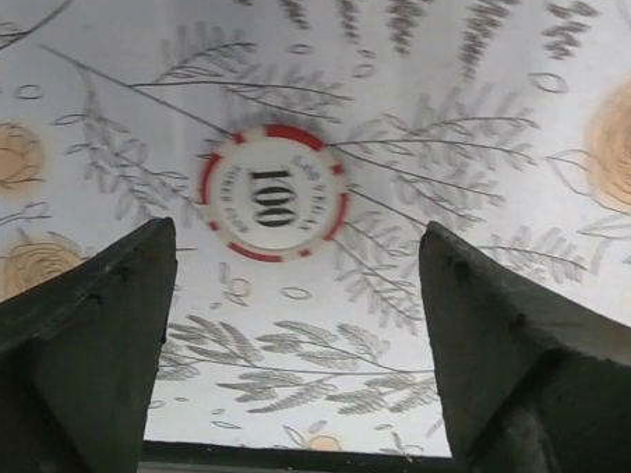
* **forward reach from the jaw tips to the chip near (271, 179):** 2 cm.
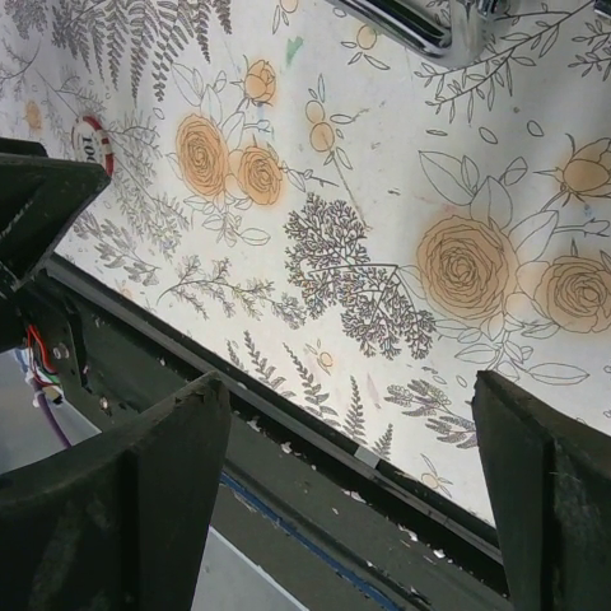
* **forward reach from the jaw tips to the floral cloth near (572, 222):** 5 cm.
